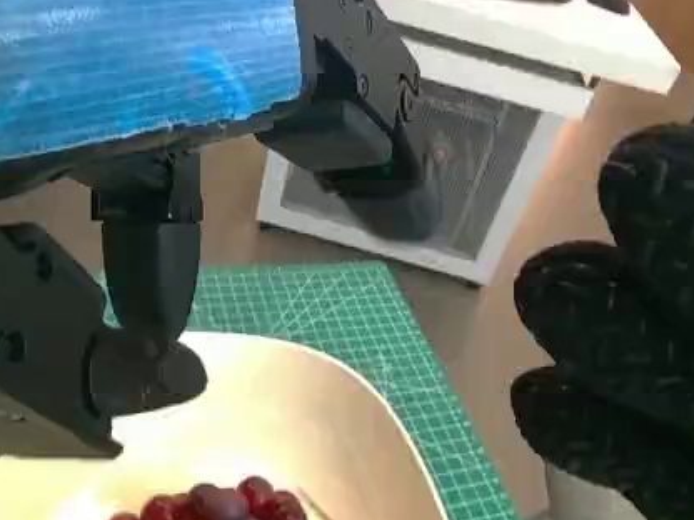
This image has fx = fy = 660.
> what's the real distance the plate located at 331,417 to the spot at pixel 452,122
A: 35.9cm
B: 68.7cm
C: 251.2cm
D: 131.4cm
D
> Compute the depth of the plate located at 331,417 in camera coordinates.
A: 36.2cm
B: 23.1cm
A
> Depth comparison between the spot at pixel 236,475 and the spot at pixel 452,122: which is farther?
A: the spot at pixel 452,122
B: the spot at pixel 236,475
A
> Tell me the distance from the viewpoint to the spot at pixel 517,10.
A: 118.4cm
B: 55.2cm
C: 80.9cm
A
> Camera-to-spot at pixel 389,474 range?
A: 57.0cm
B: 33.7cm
B
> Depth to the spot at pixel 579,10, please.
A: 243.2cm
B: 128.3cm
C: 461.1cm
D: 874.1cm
B
